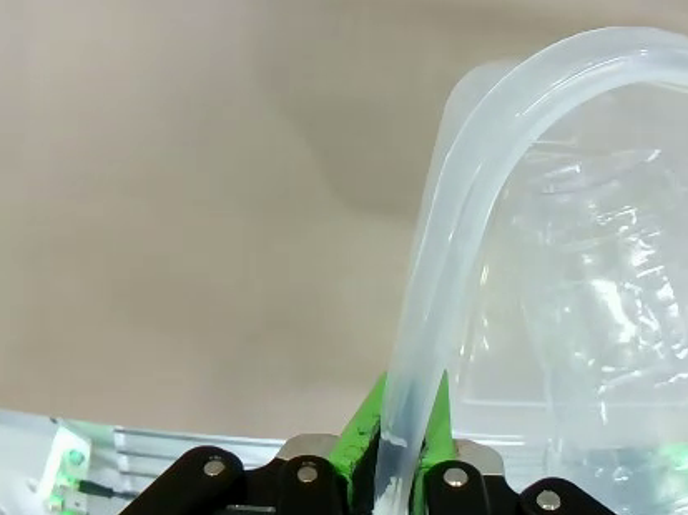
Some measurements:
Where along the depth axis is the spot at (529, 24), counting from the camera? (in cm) About 26.8 cm
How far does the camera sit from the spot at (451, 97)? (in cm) About 28.0 cm
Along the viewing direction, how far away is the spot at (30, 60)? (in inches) About 10.2 in
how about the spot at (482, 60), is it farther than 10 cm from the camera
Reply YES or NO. YES
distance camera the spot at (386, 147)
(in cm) About 29.2 cm
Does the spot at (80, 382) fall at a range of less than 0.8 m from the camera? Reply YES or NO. YES
